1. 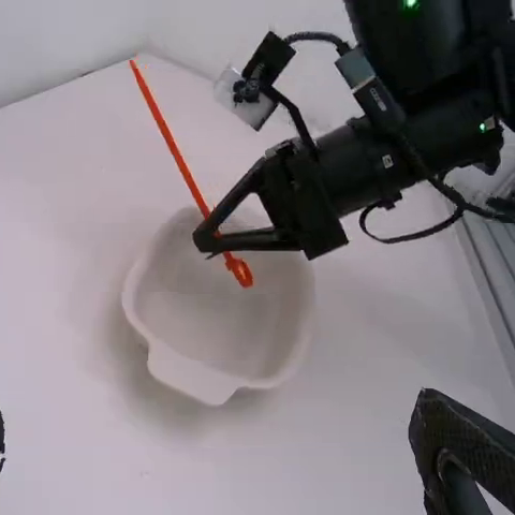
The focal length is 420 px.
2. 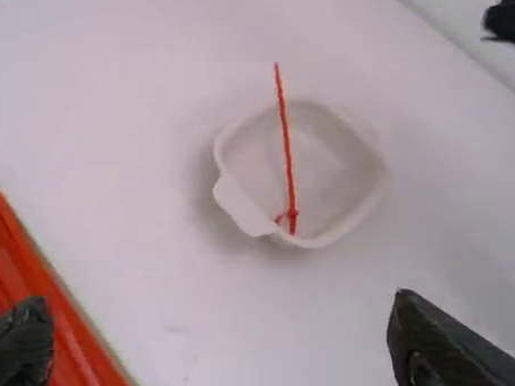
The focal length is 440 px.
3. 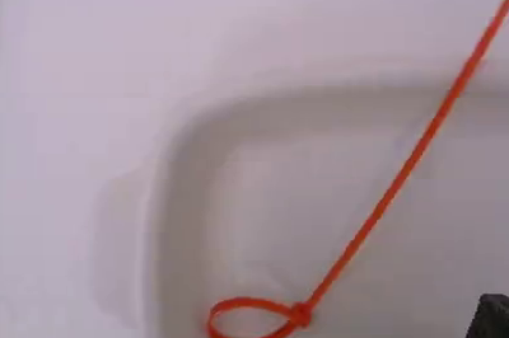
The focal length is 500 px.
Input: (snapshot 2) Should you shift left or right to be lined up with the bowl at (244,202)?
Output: right
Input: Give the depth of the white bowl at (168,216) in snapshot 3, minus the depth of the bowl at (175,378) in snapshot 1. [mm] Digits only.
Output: -49
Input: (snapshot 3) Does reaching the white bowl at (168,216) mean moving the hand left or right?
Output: left
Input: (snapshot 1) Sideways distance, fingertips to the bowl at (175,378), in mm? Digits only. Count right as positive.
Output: -19
